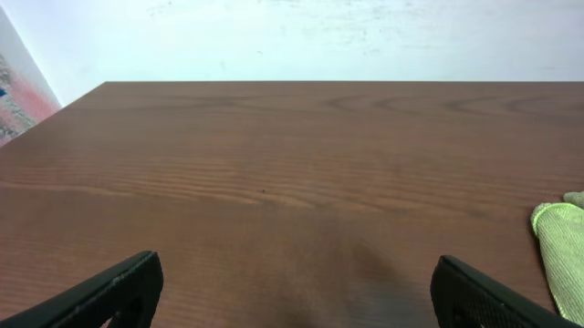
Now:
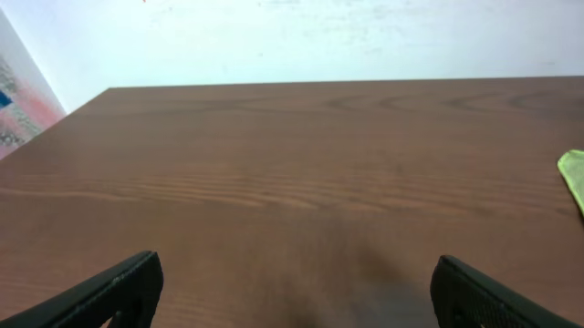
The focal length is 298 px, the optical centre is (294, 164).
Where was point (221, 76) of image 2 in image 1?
[219, 73]
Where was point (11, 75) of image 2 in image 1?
[5, 66]
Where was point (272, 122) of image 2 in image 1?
[270, 120]
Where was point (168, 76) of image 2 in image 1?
[166, 72]
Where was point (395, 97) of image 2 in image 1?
[393, 98]
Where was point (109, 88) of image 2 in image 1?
[105, 82]
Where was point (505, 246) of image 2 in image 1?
[498, 248]
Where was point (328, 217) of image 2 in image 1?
[325, 216]
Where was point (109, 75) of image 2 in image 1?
[106, 69]
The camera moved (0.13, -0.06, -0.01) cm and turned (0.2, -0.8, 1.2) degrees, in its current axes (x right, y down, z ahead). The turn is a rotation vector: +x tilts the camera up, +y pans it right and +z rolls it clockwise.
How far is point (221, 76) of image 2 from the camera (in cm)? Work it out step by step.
Same point in image 1: (219, 73)
Lens distortion: small
With the camera's turn undone = (219, 73) rotated by (-0.2, 0.8, -1.2) degrees = (222, 76)
Shift in x = 222 - 221 = 1 px, too small to triangulate
Estimated depth ≈ 64.5 cm
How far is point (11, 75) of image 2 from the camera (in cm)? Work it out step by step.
Same point in image 1: (5, 66)
Lens distortion: small
With the camera's turn undone = (5, 66) rotated by (-0.2, 0.8, -1.2) degrees = (11, 74)
Shift in y = 74 - 75 = -1 px, too small to triangulate
Estimated depth ≈ 65.6 cm
